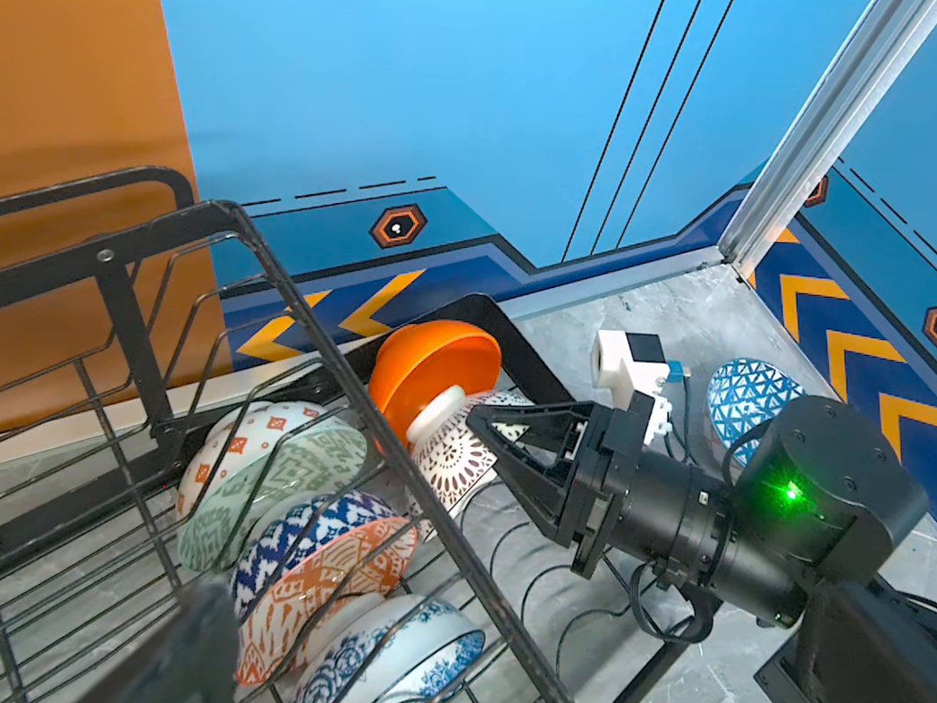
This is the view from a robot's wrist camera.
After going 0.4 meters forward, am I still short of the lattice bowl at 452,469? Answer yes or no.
No.
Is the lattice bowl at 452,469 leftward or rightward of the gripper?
Left.
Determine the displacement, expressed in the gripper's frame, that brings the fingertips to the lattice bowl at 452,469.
Left 0.045 meters, down 0.171 meters, forward 0.215 meters.
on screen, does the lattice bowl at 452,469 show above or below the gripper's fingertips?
Above.
